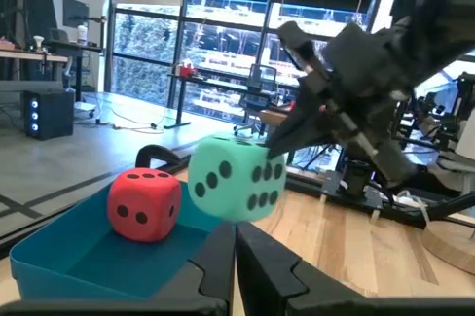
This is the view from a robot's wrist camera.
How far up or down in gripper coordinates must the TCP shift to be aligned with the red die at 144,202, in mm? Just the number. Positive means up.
-109
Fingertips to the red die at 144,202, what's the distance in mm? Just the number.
301
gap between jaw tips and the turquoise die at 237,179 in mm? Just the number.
198
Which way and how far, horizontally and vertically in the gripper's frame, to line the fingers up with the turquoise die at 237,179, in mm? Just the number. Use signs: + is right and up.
[17, -50]
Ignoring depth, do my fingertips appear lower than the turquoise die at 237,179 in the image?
yes
